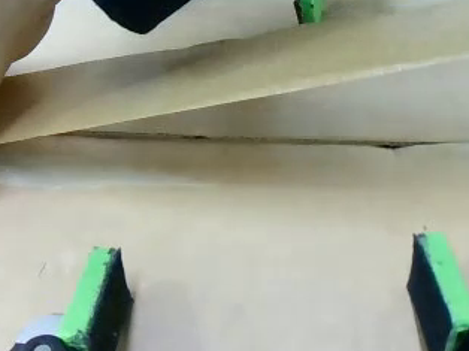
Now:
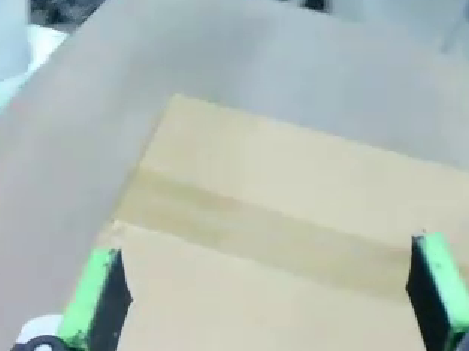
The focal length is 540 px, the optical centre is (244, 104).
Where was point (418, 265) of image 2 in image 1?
on the gripper
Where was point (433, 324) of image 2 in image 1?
on the gripper
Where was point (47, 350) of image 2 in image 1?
on the gripper
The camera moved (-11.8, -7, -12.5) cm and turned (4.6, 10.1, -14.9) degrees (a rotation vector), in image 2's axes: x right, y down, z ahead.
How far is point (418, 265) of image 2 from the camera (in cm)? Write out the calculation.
Same point in image 1: it moves with the camera, so can't triangulate
Estimated depth ≈ 12.7 cm
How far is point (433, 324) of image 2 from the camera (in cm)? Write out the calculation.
Same point in image 1: it moves with the camera, so can't triangulate
Estimated depth ≈ 11.2 cm
